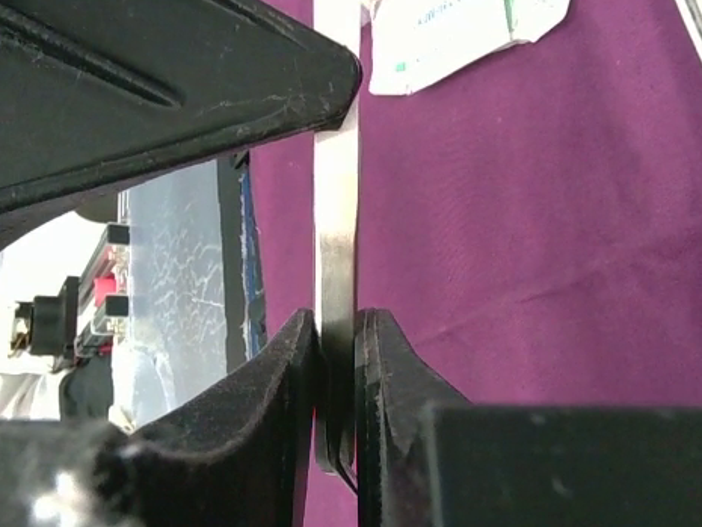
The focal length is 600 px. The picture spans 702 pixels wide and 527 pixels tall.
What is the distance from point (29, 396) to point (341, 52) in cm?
118.2

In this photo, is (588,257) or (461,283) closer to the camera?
(588,257)

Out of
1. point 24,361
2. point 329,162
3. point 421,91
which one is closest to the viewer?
point 329,162

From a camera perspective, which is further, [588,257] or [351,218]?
[588,257]

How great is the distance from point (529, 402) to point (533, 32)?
0.461ft

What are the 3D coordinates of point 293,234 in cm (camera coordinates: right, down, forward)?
(-3.7, -1.9, 39.3)

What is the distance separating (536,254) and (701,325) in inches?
2.57

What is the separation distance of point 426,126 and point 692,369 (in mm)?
162

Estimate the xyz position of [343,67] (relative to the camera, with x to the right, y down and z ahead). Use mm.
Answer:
(-1, -37, 112)

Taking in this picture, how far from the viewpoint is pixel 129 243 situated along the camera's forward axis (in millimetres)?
858

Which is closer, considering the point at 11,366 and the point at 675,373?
the point at 675,373

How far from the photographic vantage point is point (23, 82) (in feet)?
0.33

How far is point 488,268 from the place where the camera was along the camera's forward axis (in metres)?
0.24

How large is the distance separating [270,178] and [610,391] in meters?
0.30

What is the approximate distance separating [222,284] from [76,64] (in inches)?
16.24

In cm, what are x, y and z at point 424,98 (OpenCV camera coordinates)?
(3.6, -8.0, 28.5)

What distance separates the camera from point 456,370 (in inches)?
9.89

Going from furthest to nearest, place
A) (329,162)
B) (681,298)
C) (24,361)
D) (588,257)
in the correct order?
(24,361) → (588,257) → (681,298) → (329,162)

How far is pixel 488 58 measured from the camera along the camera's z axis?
249mm

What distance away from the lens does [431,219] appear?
273mm

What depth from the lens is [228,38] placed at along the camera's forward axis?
0.11 meters

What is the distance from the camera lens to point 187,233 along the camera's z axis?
2.003 feet

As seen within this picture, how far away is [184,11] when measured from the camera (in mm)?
105
